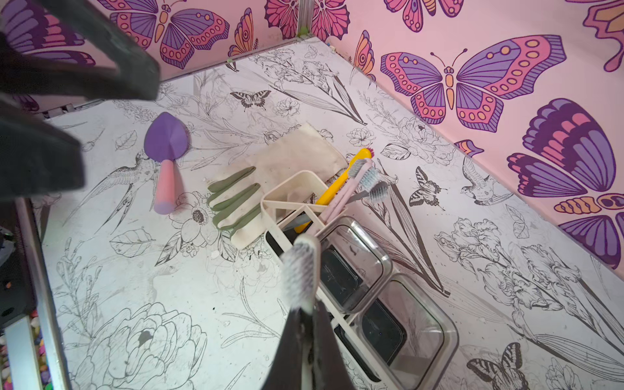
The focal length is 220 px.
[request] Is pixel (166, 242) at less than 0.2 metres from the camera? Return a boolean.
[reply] False
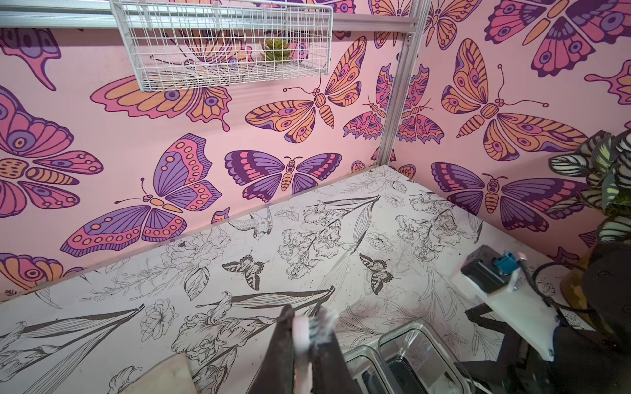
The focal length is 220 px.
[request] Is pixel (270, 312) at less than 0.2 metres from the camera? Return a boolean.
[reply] False
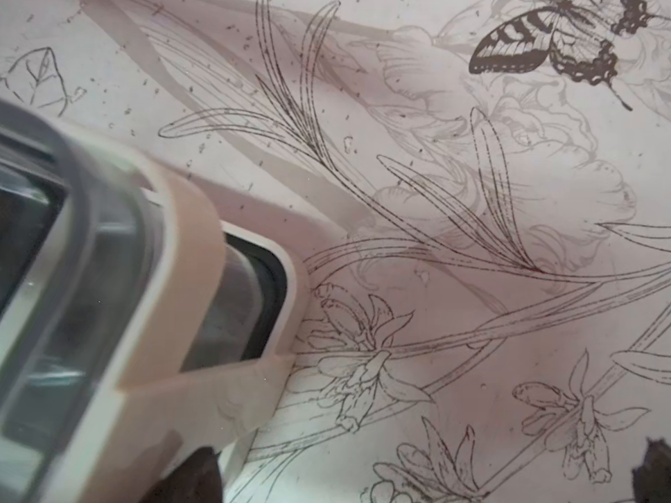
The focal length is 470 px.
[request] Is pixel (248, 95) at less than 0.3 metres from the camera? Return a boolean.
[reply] True
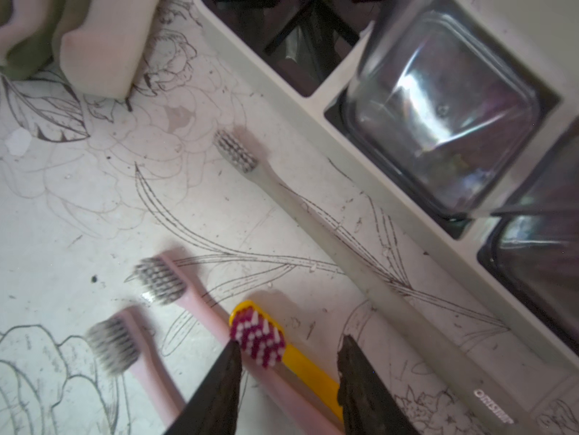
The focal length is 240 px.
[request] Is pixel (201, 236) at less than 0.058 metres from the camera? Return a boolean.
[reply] False
